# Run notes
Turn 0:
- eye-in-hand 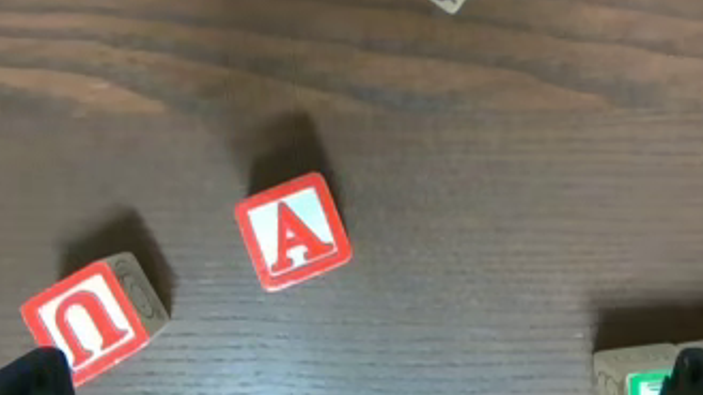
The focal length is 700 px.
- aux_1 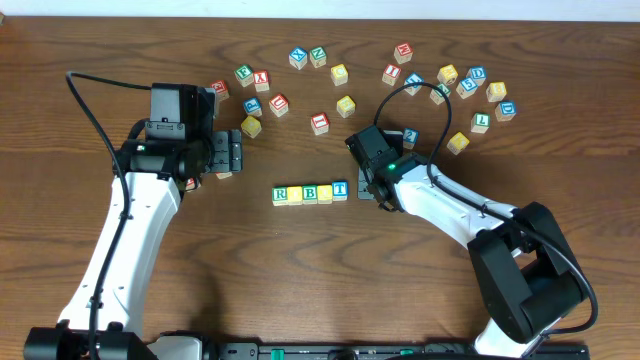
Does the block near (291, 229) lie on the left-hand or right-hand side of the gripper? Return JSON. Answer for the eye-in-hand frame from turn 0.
{"result": "left"}
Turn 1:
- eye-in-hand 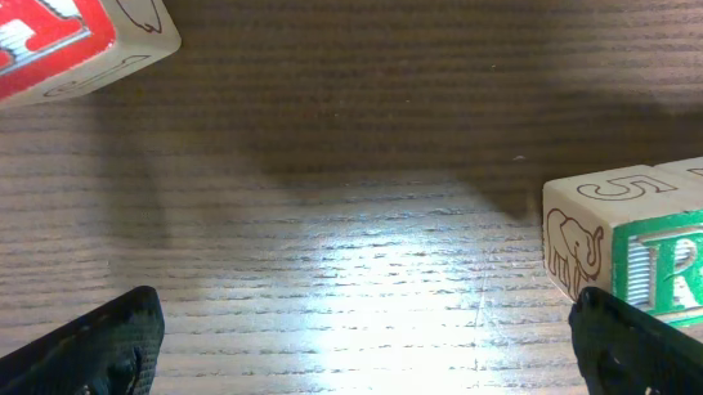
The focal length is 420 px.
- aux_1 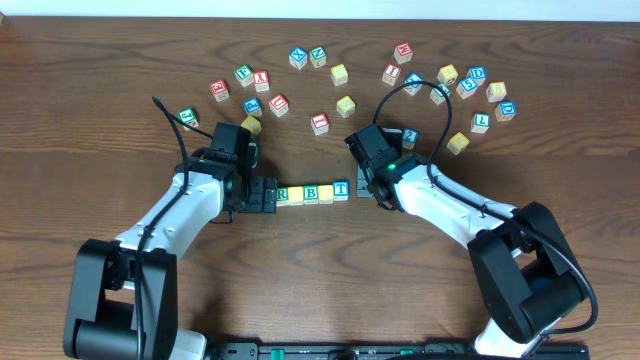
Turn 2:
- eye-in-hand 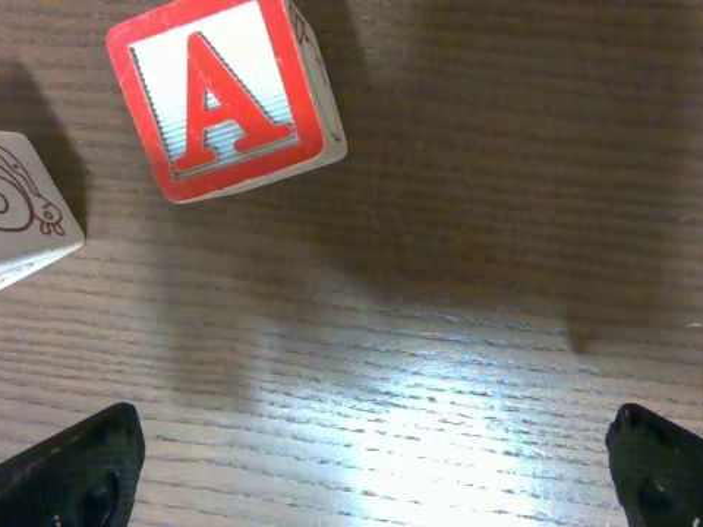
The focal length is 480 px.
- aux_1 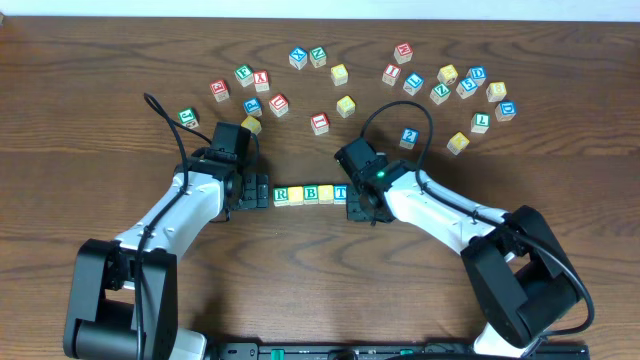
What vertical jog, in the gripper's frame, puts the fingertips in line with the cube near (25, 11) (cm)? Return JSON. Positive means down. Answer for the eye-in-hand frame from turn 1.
{"down_cm": -6.5}
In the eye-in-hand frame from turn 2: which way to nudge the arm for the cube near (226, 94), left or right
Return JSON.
{"result": "left"}
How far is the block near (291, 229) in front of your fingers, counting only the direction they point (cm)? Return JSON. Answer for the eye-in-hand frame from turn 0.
{"result_cm": 11.4}
